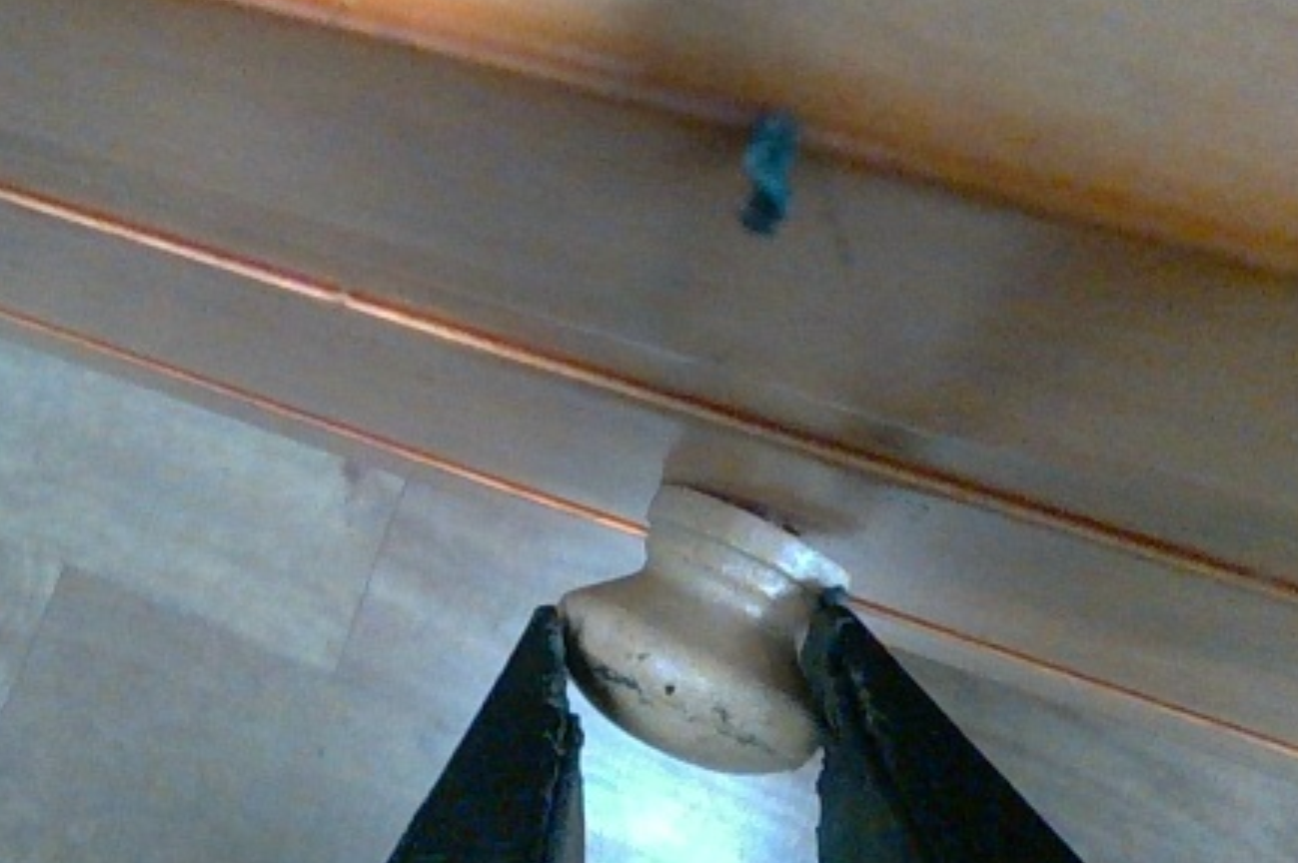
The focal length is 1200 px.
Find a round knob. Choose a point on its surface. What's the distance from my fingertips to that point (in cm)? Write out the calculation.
Where the fingertips would meet: pixel (661, 648), depth ≈ 10.0 cm
Round knob: pixel (699, 600), depth ≈ 9.1 cm
Ahead = object depth - fingertip depth = 9.1 - 10.0 = -0.9 cm
Right of the fingertips ≈ 0.2 cm
Down from the fingertips ≈ -0.6 cm
Total distance = √(ahead² + right² + down²) = √((-0.9)² + 0.2² + (-0.6)²) = 1.1 cm
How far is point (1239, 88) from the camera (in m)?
0.046
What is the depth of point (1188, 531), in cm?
7.7
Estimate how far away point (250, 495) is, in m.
0.453
